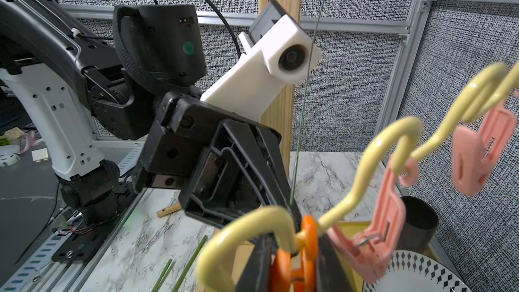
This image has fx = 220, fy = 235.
In the end effector's own frame, reaching the smooth green stem at pixel (x=186, y=268) takes a move of 8.2 inches to the left, 13.1 inches down and 7.9 inches forward.
The Euclidean distance from the gripper fingertips to the orange clip at pixel (x=302, y=277) is 0.8 inches.
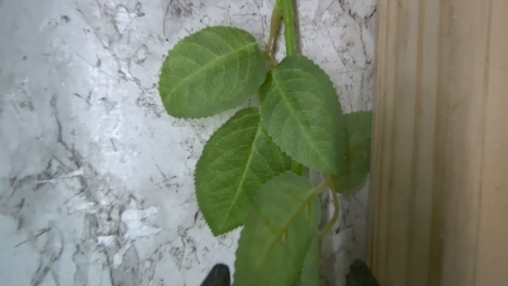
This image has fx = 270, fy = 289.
In the end effector's own frame, reaching the smooth green stem at pixel (x=290, y=46) takes a move of 0.0 inches to the right, 2.5 inches up and 2.8 inches forward.
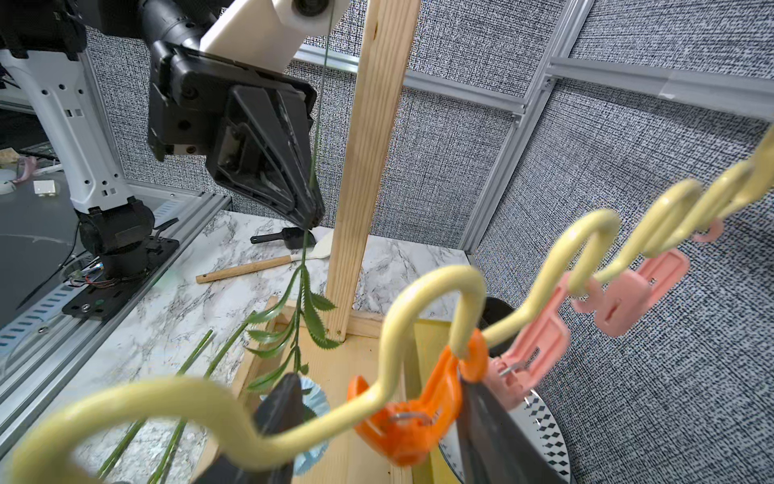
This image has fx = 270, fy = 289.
In the end effector's own frame, reaching the smooth green stem at pixel (x=111, y=461) takes a move of 12.2 inches to the left, 10.7 inches down and 4.2 inches forward.
